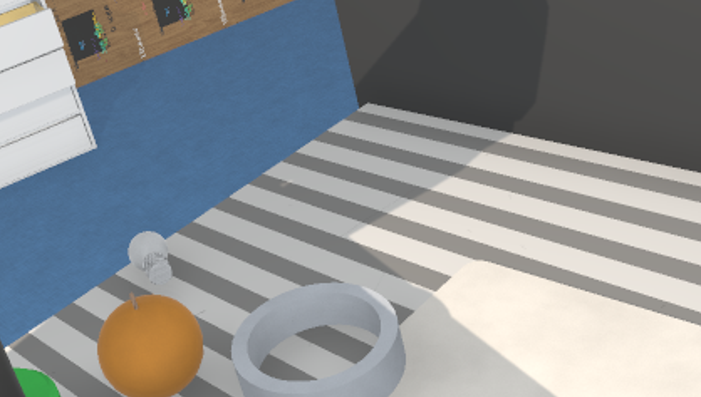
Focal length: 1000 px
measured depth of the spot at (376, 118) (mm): 833
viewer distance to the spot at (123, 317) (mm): 558
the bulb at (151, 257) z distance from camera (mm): 674
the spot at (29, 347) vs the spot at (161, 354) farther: spot at (29, 347)
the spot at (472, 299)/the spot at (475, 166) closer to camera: spot at (472, 299)
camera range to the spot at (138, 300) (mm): 570
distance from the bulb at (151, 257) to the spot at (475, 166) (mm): 240
